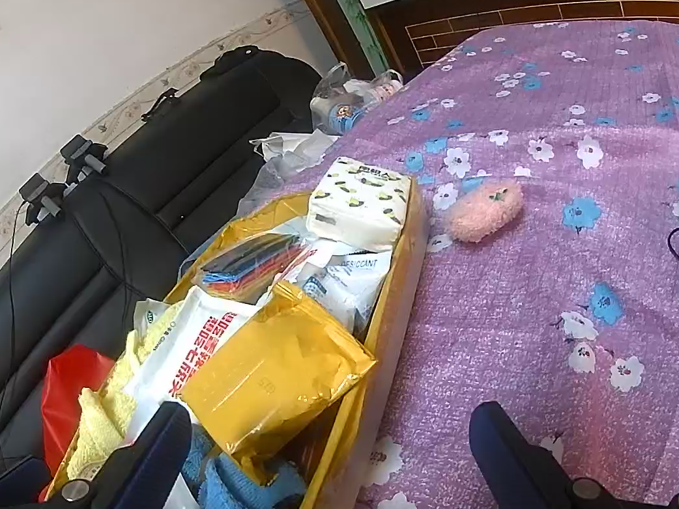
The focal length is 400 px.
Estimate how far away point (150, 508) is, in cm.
7.9
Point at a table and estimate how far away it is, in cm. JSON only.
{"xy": [625, 182], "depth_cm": 22.5}
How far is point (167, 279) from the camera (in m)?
1.071
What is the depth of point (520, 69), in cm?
43.8
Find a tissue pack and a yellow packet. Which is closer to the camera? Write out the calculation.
Tissue pack: pixel (363, 202), depth ≈ 22.8 cm
Yellow packet: pixel (274, 371), depth ≈ 15.7 cm
Compare the depths: 15.7 < 22.8
Answer: yellow packet
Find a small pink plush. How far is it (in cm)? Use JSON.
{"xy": [486, 212], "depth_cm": 23.7}
